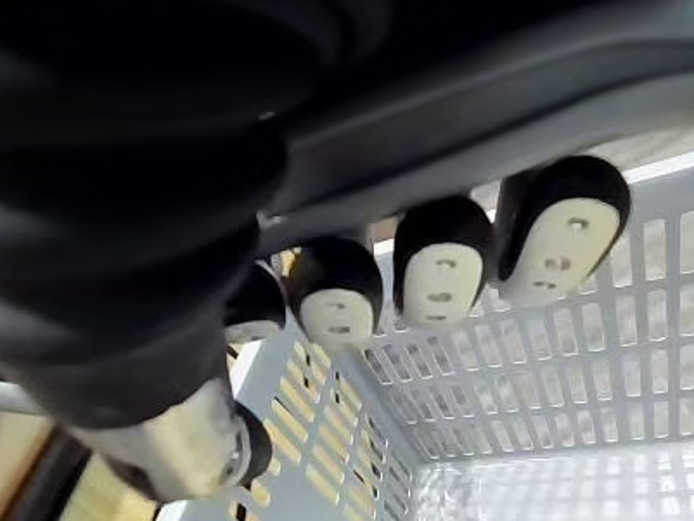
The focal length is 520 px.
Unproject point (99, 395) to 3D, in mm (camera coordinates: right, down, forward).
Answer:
(-32, 17, 65)

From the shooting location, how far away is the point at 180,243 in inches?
2.21

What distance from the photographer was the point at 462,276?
97 millimetres

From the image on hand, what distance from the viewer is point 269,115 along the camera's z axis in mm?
64

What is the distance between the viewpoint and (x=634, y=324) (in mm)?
282

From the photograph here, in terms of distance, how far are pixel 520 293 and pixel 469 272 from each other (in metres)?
0.018

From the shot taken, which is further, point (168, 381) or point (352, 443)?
point (352, 443)

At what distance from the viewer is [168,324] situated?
61 mm

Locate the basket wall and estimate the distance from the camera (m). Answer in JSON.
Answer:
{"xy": [610, 371], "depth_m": 0.304}

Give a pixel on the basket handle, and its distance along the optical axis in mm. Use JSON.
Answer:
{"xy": [575, 54], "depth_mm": 65}

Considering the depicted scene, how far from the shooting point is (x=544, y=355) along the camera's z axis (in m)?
0.307

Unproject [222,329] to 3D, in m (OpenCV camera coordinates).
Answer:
(-0.018, 0.010, 0.073)

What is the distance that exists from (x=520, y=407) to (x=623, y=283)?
111 mm

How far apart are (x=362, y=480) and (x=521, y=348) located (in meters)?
0.127

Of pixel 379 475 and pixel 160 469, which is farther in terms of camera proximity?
pixel 379 475

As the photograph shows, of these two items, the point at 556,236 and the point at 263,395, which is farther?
the point at 263,395

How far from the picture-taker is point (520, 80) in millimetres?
67

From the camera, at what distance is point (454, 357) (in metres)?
0.323

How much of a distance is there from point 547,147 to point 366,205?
0.026m
